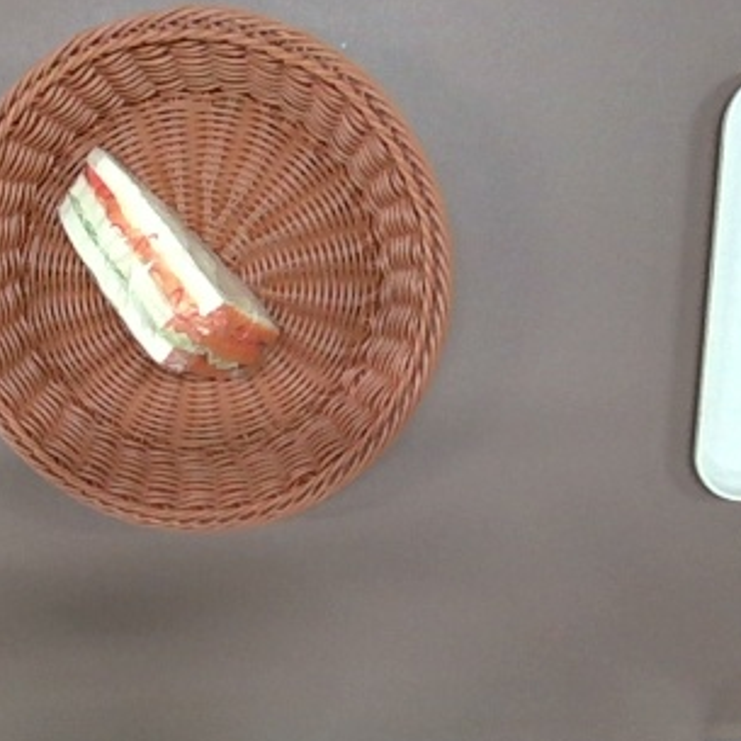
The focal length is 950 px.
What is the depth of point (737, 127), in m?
0.557
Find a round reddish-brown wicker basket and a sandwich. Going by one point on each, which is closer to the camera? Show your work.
Round reddish-brown wicker basket: at (351, 389), depth ≈ 58.7 cm
Sandwich: at (163, 270), depth ≈ 48.3 cm
Depths: 48.3 < 58.7
Closer to the camera: sandwich
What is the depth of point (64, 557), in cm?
65.1
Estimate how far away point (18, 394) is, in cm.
57.6
